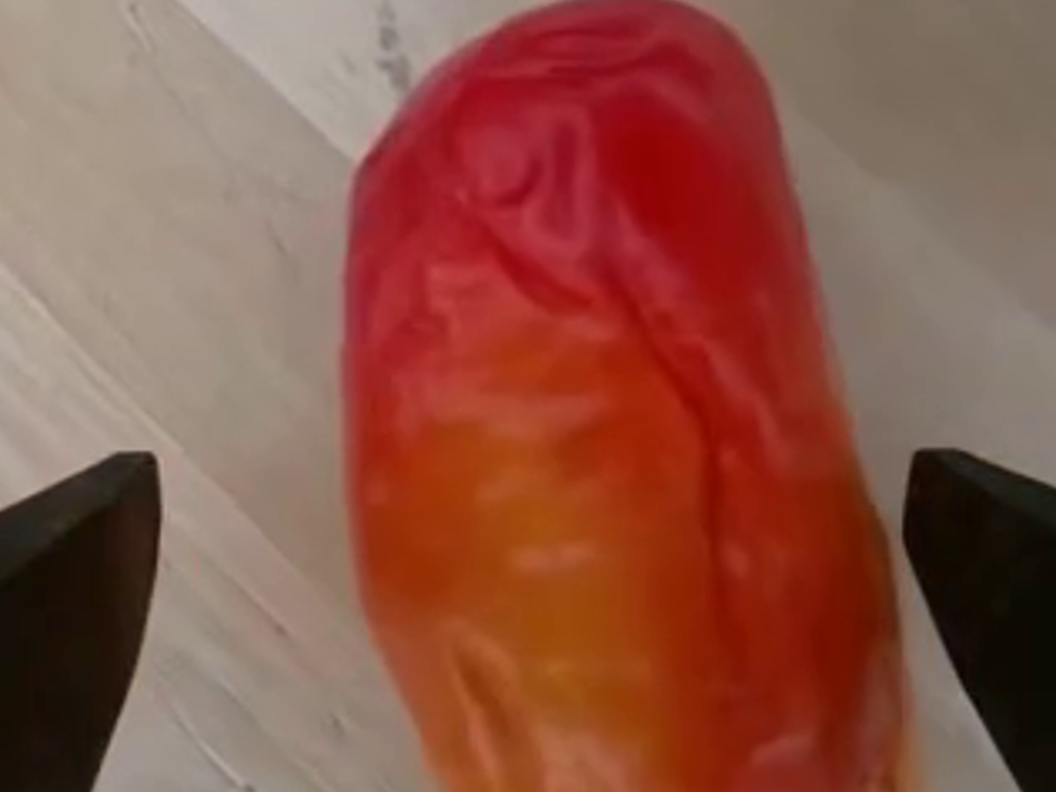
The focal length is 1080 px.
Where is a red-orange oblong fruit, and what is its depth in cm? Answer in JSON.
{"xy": [626, 556], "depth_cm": 9.8}
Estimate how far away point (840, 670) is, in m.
0.100
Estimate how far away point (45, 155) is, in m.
0.167
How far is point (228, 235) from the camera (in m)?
0.162
